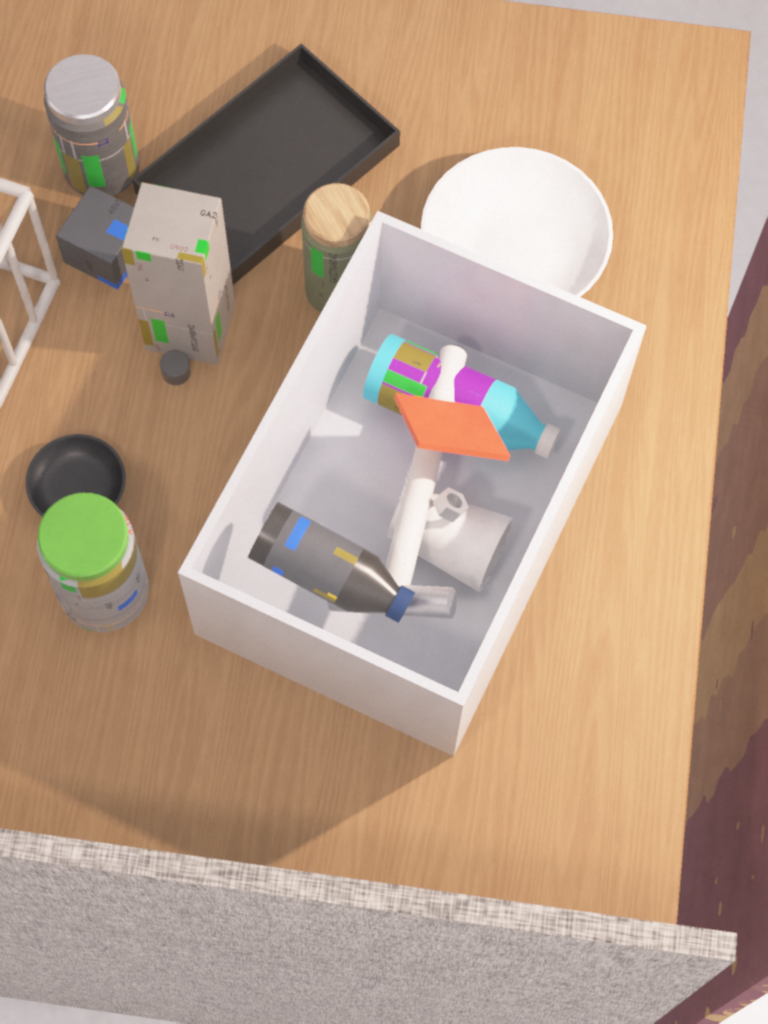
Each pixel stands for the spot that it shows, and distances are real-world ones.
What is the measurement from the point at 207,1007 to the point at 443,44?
3.653 ft

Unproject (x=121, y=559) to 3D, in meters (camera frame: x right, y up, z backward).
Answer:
(-0.222, -0.040, -1.609)

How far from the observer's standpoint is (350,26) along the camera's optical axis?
77.62 inches

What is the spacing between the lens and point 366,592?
1.59 meters

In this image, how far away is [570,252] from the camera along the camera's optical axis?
1.87 m

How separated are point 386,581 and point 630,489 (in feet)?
1.01

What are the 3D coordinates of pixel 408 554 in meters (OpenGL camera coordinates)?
(0.021, -0.037, -1.660)

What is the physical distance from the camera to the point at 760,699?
6.272ft

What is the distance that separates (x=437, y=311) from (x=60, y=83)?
1.346 ft

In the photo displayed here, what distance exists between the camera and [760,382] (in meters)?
2.20

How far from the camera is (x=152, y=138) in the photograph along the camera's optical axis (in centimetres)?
192.0

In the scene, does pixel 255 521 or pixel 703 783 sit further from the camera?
pixel 703 783

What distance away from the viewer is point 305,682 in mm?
1703

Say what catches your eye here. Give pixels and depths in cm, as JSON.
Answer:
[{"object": "cylinder", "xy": [175, 367], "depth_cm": 180.5}, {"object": "nut", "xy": [450, 505], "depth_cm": 168.2}]

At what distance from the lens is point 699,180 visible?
6.267 feet

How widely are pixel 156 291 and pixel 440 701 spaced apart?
0.46 meters
